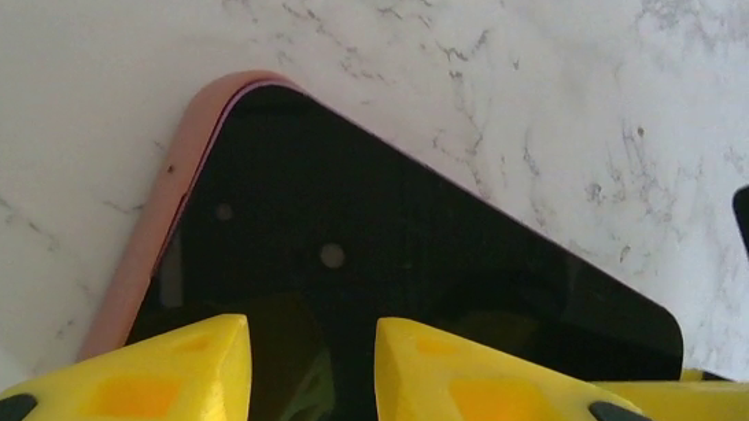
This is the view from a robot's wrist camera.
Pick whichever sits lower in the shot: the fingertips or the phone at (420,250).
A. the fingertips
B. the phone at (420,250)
A
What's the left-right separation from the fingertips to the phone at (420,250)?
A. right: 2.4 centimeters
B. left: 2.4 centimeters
A
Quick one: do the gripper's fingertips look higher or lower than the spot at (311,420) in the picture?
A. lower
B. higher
B
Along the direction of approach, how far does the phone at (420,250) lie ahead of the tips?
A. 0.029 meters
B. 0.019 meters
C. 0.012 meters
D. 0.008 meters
A
